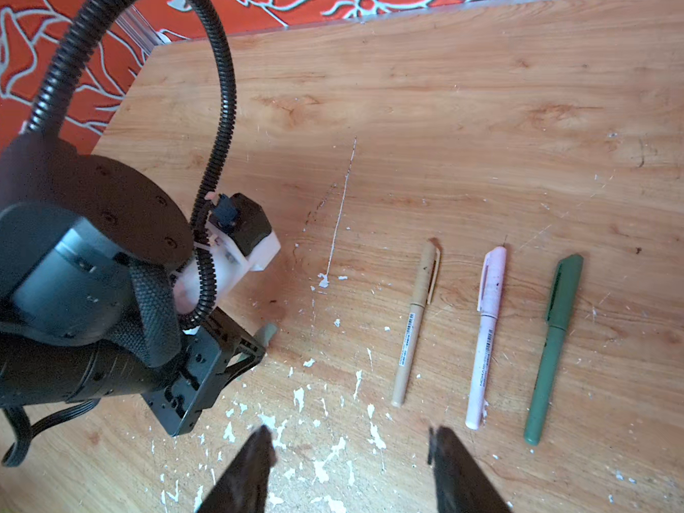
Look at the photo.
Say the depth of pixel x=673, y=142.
About 27.7 centimetres.

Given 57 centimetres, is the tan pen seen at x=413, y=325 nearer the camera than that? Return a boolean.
True

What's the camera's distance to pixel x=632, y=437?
About 22.4 centimetres.

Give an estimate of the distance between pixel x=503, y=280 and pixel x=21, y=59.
About 80.6 centimetres.

